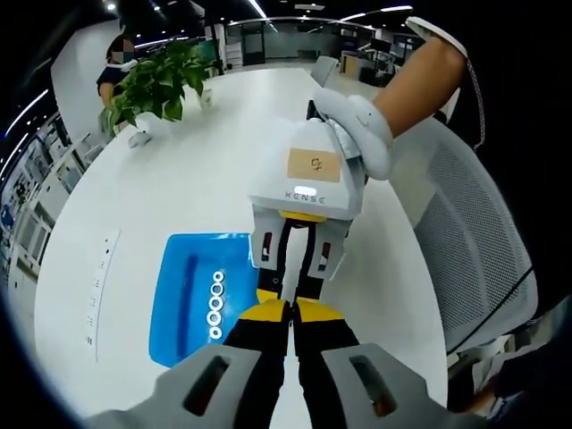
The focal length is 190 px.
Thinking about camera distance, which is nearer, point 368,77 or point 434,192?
point 434,192

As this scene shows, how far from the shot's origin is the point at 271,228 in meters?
0.16

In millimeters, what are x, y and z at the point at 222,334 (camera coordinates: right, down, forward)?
(-81, 144, 184)

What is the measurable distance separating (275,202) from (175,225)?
0.904 feet

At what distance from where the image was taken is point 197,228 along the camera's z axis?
0.933 ft

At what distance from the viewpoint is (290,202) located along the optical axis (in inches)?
3.50

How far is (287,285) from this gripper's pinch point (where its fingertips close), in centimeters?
11.8

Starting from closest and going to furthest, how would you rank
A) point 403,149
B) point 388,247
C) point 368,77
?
point 388,247, point 403,149, point 368,77

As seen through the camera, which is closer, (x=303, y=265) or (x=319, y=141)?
(x=319, y=141)

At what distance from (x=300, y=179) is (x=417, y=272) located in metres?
0.26

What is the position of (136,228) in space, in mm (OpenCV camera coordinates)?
(-305, 26, 282)

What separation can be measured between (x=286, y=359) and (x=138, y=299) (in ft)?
0.78

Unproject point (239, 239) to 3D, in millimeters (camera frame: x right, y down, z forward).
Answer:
(-60, 29, 216)

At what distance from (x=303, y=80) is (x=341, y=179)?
3.732 feet

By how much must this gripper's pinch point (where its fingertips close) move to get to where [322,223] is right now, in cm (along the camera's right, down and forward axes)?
(2.3, -5.1, 4.0)

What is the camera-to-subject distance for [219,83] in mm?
1006

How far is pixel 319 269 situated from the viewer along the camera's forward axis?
16.1cm

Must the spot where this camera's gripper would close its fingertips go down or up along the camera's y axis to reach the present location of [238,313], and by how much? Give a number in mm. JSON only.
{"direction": "down", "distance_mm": 62}

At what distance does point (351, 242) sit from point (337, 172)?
0.664 ft

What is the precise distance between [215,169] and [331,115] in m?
0.34

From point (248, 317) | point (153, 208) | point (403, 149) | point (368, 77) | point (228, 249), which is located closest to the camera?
point (248, 317)

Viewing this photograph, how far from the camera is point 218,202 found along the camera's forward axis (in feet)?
1.04

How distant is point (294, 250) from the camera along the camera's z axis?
26.1 cm

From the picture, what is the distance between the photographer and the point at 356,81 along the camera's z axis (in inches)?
149.72

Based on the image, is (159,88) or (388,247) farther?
(159,88)

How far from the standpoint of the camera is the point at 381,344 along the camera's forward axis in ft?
0.56

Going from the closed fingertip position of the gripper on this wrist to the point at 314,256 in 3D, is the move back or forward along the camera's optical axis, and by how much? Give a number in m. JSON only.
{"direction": "forward", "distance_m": 0.045}
